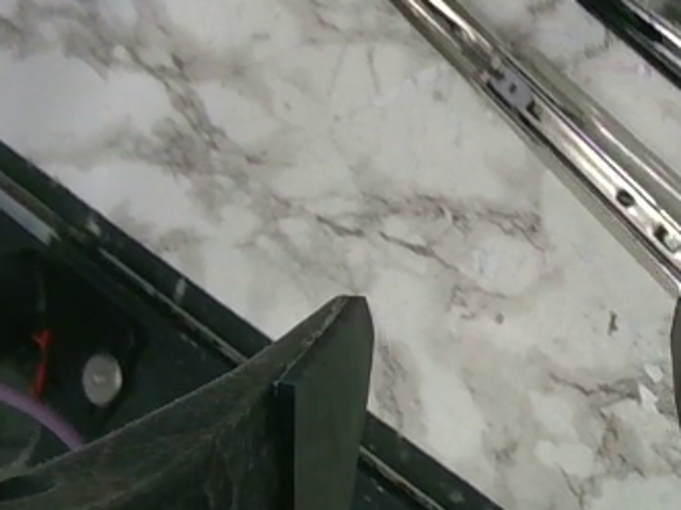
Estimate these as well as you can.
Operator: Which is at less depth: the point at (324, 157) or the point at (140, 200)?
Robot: The point at (324, 157)
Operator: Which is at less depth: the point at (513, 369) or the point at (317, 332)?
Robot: The point at (317, 332)
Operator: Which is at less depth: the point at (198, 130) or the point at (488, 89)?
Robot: The point at (488, 89)
